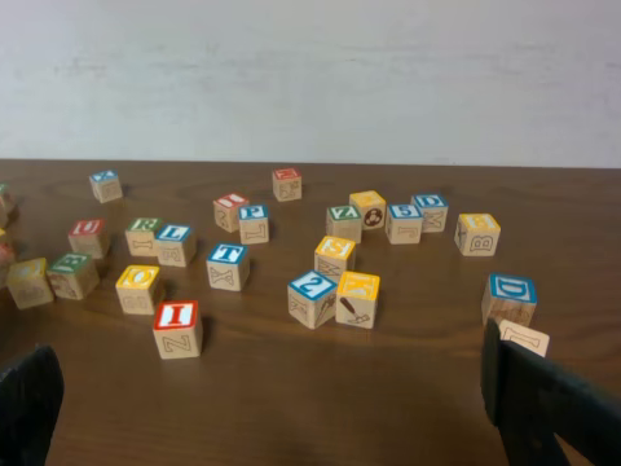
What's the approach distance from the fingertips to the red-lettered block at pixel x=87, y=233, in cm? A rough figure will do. Along where the gripper points, the separation between its tips and the red-lettered block at pixel x=87, y=233 is 30 centimetres.
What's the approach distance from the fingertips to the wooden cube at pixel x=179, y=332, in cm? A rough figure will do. Along where the gripper points, the separation between its tips and the wooden cube at pixel x=179, y=332 is 17 centimetres.
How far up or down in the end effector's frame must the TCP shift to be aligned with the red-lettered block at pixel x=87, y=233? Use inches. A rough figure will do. The gripper's vertical error to the red-lettered block at pixel x=87, y=233, expressed in its own frame, is 4 inches down.
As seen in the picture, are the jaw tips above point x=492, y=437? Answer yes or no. Yes.
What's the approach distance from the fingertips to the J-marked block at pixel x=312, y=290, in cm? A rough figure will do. Along where the gripper points, the separation between its tips and the J-marked block at pixel x=312, y=290 is 20 centimetres.
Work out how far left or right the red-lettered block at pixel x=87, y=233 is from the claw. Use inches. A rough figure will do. Seen from the wrist camera, the red-lettered block at pixel x=87, y=233 is offset from the fingertips by 7 inches left.
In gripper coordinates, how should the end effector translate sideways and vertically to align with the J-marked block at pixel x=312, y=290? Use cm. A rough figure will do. Aligning the claw with the J-marked block at pixel x=312, y=290 in gripper coordinates takes 3 centimetres right and 10 centimetres down.
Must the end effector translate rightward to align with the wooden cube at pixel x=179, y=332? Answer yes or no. No.
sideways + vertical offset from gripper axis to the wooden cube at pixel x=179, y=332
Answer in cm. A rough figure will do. The in-plane displacement from the gripper axis to the wooden cube at pixel x=179, y=332 amounts to 6 centimetres left and 12 centimetres down.
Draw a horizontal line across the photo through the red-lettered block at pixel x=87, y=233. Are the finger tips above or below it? In the photo, the finger tips are below the red-lettered block at pixel x=87, y=233.
